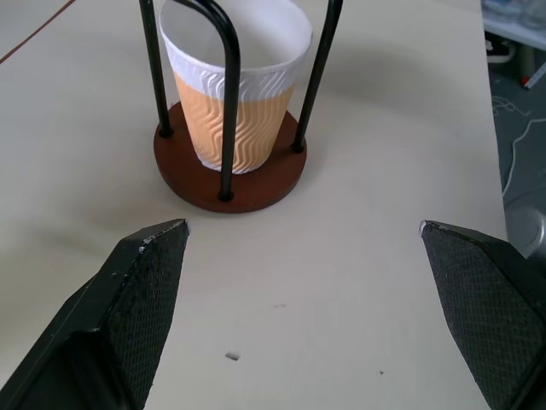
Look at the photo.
<question>Please tell me the depth of the spot at pixel 310,32 as seen from the camera.
A) 35.2 centimeters B) 7.5 centimeters C) 3.5 centimeters D) 16.3 centimeters</question>
<answer>D) 16.3 centimeters</answer>
<question>What distance separates the spot at pixel 338,263 from the camera?
A) 13.5 centimeters B) 20.4 centimeters C) 8.9 centimeters</question>
<answer>B) 20.4 centimeters</answer>
<question>Let me know whether the spot at pixel 171,18 is farther from the camera than 8.6 centimeters.
A) No B) Yes</question>
<answer>B) Yes</answer>
<question>How far from the camera would you say the spot at pixel 537,214 is?
A) 22.1 centimeters B) 34.6 centimeters</question>
<answer>B) 34.6 centimeters</answer>
<question>Depth to the spot at pixel 15,51, please.
A) 9.0 centimeters B) 25.0 centimeters C) 15.0 centimeters D) 41.8 centimeters</question>
<answer>B) 25.0 centimeters</answer>
<question>Quick one: depth of the spot at pixel 256,292?
A) 8.8 centimeters B) 18.8 centimeters</question>
<answer>B) 18.8 centimeters</answer>
<question>depth of the spot at pixel 148,335
A) 4.4 centimeters B) 7.1 centimeters</question>
<answer>B) 7.1 centimeters</answer>
<question>Compute the norm of the vector from the spot at pixel 171,18 to the spot at pixel 256,292.
A) 8.8 centimeters B) 23.8 centimeters C) 14.4 centimeters D) 5.3 centimeters</question>
<answer>C) 14.4 centimeters</answer>
